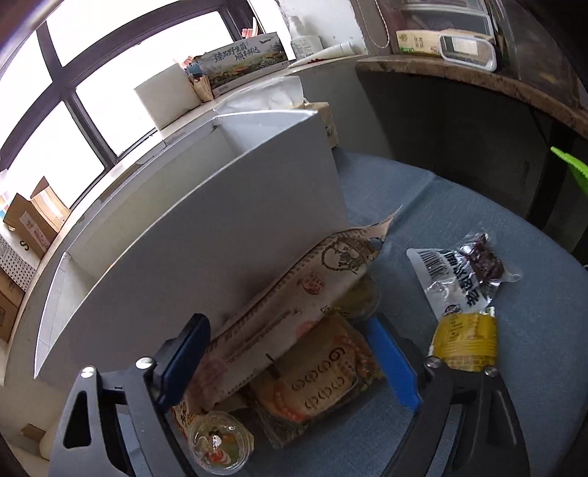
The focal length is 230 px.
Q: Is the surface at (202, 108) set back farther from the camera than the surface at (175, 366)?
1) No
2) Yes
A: 2) Yes
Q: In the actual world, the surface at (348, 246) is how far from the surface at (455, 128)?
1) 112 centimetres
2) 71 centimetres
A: 1) 112 centimetres
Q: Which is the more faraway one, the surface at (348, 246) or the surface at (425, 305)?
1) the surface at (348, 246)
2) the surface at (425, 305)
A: 2) the surface at (425, 305)
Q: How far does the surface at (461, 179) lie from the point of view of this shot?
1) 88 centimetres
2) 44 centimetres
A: 1) 88 centimetres
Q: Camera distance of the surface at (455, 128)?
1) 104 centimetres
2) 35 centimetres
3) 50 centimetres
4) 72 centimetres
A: 4) 72 centimetres
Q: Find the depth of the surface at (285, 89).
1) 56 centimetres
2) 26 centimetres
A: 2) 26 centimetres
